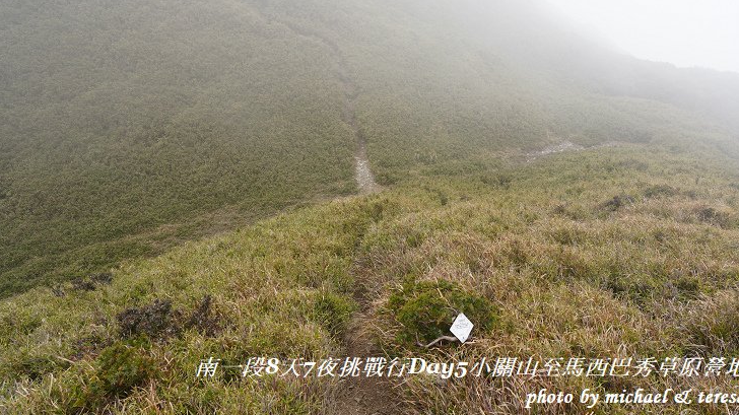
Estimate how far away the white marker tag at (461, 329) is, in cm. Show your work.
Edge pixels: (454, 319), (470, 335)
Physical size ≈ 27.4 cm
Apparent size = √((470 - 454)² + (335 - 319)²) = 23 px
Focal length ≈ 330 px
Distance = focal length · physical size / apparent size = 330 · 27.4 / 23 = 393.1 cm
